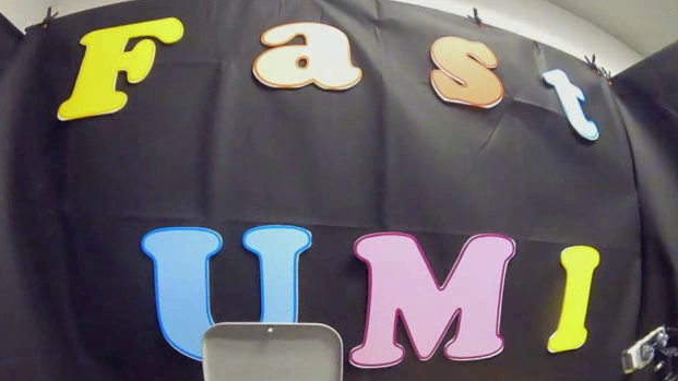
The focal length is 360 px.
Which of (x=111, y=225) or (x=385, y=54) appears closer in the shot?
(x=111, y=225)

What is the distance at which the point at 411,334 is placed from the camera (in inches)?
25.39

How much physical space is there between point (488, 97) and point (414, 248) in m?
0.482

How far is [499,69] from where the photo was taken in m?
0.865

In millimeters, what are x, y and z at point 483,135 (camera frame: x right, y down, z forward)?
(344, -161, 787)

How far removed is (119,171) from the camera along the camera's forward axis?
637 millimetres

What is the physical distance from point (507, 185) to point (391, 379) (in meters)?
0.559

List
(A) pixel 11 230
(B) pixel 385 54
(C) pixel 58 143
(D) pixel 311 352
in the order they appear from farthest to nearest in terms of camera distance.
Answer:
(B) pixel 385 54, (C) pixel 58 143, (A) pixel 11 230, (D) pixel 311 352

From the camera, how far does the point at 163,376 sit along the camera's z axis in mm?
558

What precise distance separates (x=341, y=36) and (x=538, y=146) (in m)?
0.578

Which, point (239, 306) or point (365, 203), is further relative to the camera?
point (365, 203)

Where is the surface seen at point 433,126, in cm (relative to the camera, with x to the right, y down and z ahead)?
(21.7, -17.4, 77.5)

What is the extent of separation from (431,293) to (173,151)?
62.8 cm

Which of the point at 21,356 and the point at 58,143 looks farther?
the point at 58,143

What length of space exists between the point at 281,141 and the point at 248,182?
4.74 inches

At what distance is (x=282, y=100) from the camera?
0.740 m

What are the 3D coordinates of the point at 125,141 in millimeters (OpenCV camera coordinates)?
(-454, -145, 657)

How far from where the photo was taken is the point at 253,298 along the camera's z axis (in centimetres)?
62.2

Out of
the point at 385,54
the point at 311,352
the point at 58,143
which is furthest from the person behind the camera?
the point at 385,54

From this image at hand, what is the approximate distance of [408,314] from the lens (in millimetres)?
653

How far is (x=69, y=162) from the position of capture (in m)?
0.623

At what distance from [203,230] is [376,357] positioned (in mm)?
453

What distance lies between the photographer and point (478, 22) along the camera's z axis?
0.921 m
